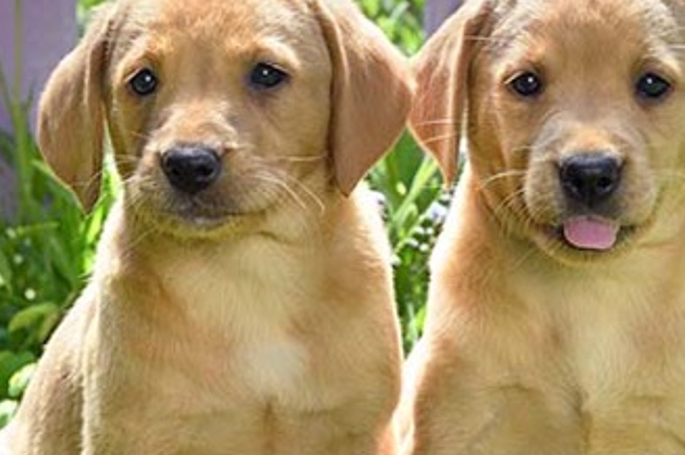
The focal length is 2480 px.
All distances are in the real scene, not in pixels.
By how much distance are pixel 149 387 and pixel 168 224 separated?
252 mm

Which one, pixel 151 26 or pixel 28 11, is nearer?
pixel 151 26

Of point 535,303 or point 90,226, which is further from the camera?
point 90,226

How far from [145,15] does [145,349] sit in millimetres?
503

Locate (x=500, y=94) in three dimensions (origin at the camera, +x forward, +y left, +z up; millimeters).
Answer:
(3777, -241, 202)

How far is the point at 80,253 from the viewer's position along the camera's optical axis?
523 centimetres

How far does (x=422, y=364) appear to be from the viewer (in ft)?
12.7

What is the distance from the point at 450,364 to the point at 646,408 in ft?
1.01

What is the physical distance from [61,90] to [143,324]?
39cm

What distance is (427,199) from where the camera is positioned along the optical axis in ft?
17.9

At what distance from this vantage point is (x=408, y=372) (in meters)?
3.98

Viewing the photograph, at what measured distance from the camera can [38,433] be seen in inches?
159

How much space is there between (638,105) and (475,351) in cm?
45

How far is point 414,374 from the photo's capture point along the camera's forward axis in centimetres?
390

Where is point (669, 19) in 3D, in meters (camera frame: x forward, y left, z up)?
(3.76, -0.50, 0.32)

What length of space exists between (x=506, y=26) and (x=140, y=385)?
2.56ft

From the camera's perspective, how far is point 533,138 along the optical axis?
146 inches

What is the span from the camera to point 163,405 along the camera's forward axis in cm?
371

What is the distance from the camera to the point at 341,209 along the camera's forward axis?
3887 mm

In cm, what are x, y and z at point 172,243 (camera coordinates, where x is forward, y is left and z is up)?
(382, 26, -2)

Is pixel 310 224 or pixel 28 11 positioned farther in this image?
pixel 28 11
